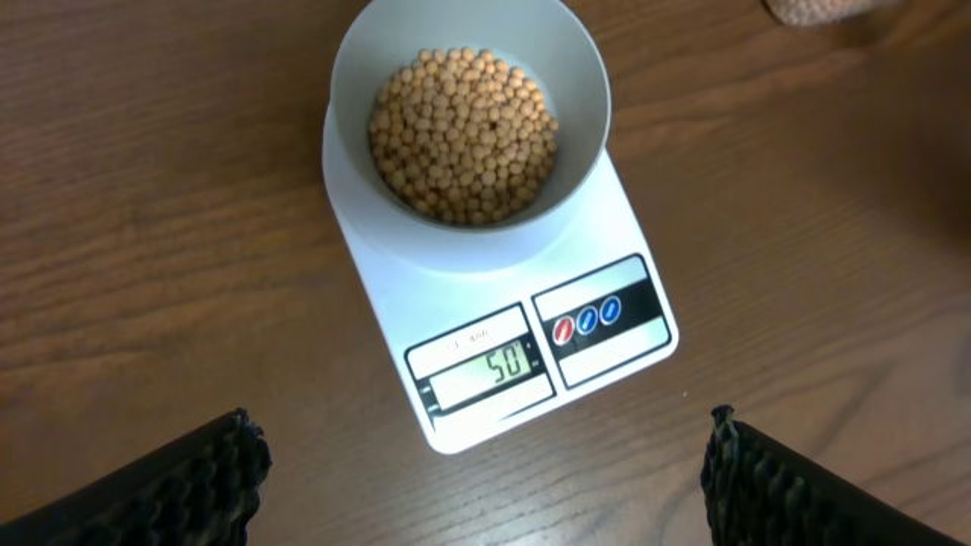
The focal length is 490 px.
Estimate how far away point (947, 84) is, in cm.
33.5
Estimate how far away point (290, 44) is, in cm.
28.8
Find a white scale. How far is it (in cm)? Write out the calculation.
Position in the image: (524, 308)
Edges: (368, 292), (623, 191)
Size in pixels = sqrt((623 - 368)**2 + (292 - 191)**2) = 274 px
Actual size ~ 15.0 cm
Distance from the camera = focal length * actual size / size in pixels = 490 * 15.0 / 274 = 26.8 cm
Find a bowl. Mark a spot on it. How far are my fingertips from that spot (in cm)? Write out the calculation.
Where the fingertips would meet: at (484, 448), depth ~ 9.5 cm
Bowl: at (534, 32), depth ~ 23.4 cm
Forward = object depth - fingertip depth = 23.4 - 9.5 = 13.9 cm
Right of the fingertips ~ 2.2 cm
Down from the fingertips ~ -14.9 cm
Distance = sqrt(forward**2 + right**2 + down**2) = sqrt(13.9**2 + 2.2**2 + (-14.9)**2) = 20.5 cm
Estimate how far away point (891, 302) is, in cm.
31.3
